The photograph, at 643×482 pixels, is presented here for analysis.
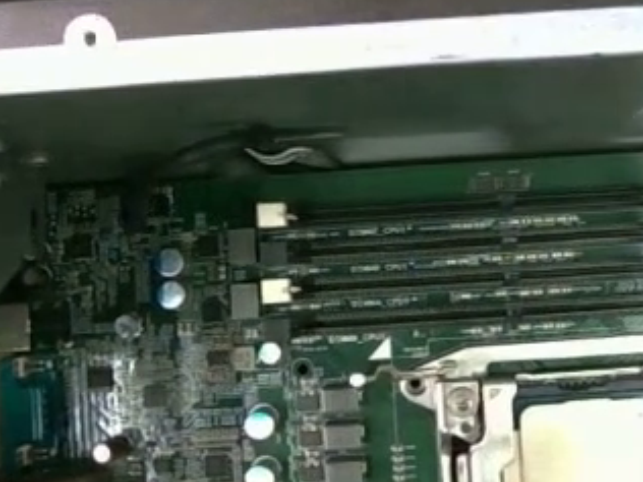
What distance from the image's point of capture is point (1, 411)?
230 mm

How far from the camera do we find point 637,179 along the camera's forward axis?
224 mm

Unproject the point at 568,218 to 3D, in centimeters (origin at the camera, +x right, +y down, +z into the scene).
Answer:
(7.1, -0.6, 22.6)

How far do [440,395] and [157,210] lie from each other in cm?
9.7

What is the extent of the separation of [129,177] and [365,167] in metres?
0.066

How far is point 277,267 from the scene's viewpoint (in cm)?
22.4

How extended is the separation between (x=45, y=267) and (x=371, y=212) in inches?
3.76

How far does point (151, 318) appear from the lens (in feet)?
0.783

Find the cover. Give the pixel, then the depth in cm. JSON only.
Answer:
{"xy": [499, 474], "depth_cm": 21.9}

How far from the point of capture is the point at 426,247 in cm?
22.9

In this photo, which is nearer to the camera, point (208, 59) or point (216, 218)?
point (208, 59)

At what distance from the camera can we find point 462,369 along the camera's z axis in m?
0.227

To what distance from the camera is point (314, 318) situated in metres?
0.231

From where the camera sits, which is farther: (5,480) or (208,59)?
(5,480)

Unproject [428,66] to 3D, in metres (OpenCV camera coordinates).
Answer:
(0.011, -0.019, 0.085)

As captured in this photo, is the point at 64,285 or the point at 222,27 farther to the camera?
the point at 64,285

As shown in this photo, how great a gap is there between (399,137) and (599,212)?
2.51 inches

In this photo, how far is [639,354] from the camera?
0.221 m
